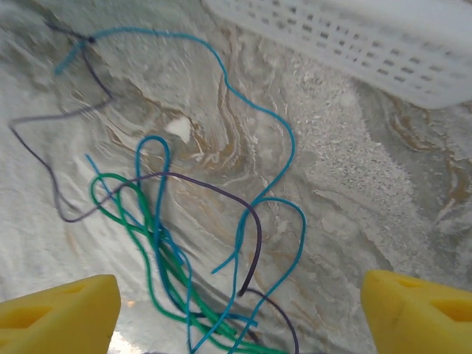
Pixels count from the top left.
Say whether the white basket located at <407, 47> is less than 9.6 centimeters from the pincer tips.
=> No.
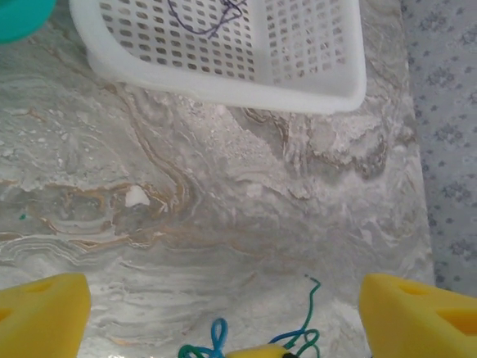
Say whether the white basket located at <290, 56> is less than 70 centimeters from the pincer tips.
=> Yes.
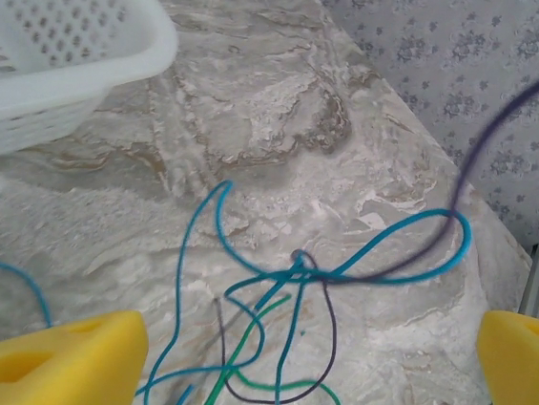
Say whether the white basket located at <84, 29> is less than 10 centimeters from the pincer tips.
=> No.
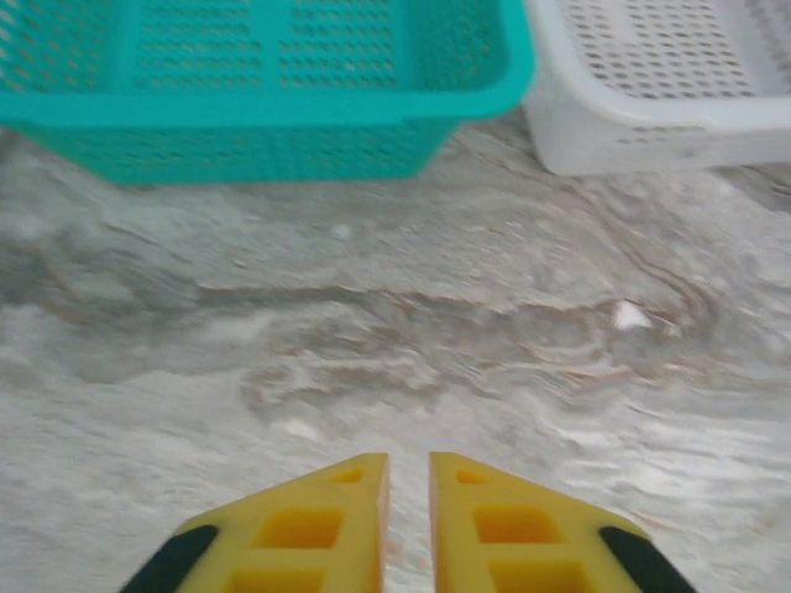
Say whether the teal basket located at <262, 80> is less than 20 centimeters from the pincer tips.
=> No.
